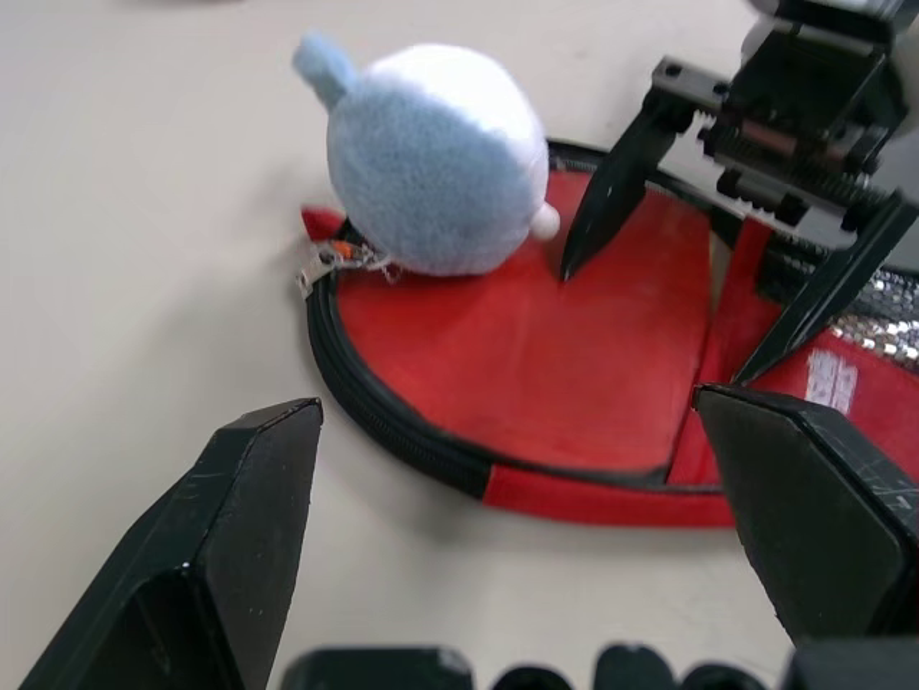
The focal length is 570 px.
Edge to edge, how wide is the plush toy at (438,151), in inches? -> I'd say 2.7 inches.
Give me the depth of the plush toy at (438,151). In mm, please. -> The depth is 172 millimetres.
